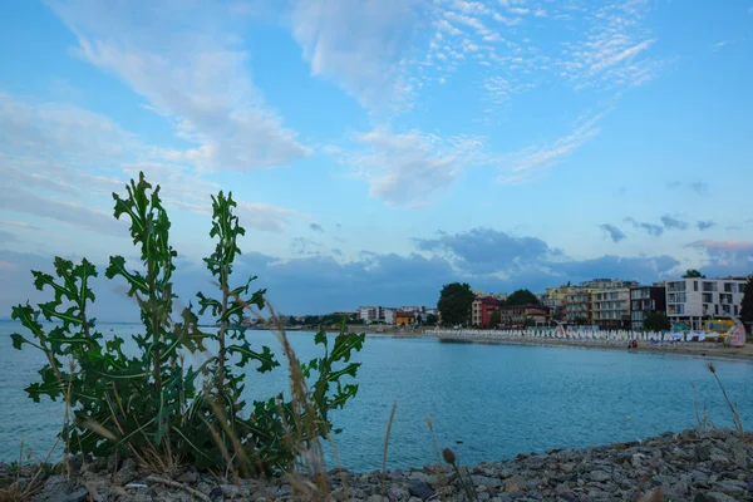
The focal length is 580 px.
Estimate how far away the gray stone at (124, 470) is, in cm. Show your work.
Edge pixels: (133, 461), (118, 485)
Real size ≈ 24.6 cm
Size in the image = √((133 - 118)² + (485 - 461)²) = 28 px
Distance from the camera = focal length × real size / size in the image = 580 × 24.6 / 28 = 509.6 cm
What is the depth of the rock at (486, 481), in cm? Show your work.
Edge pixels: (472, 478), (502, 483)
Real size ≈ 32.4 cm
Size in the image = √((502 - 472)² + (483 - 478)²) = 30 px
Distance from the camera = focal length × real size / size in the image = 580 × 32.4 / 30 = 626.4 cm
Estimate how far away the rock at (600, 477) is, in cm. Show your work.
Edge pixels: (588, 475), (610, 477)
Real size ≈ 25.0 cm
Size in the image = √((610 - 588)² + (477 - 475)²) = 22 px
Distance from the camera = focal length × real size / size in the image = 580 × 25.0 / 22 = 659.1 cm
